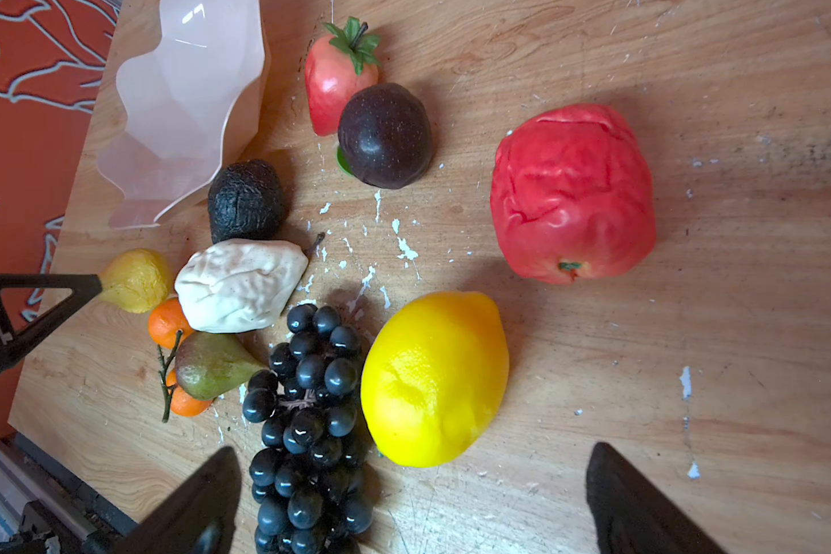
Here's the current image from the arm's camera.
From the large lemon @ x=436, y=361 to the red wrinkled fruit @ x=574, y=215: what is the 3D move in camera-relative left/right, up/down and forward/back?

right 5.0 centimetres; up 5.9 centimetres; back 2.9 centimetres

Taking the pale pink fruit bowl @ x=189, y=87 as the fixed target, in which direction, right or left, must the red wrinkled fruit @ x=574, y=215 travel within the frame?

left

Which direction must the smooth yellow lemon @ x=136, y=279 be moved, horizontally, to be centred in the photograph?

right

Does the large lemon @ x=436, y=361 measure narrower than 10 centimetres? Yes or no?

yes

